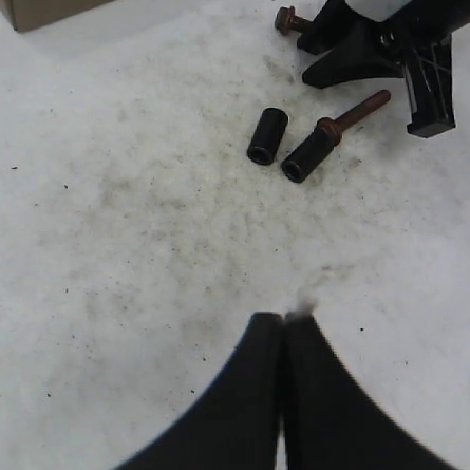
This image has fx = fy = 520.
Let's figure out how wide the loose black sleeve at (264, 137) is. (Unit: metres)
Approx. 0.017 metres
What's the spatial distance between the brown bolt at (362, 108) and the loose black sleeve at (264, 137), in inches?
Approx. 3.3 inches
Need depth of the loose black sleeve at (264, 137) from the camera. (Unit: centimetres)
Approx. 31.9 centimetres
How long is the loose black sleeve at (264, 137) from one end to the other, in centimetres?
Approx. 3.8 centimetres
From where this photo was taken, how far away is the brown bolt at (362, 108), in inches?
Approx. 14.2 inches
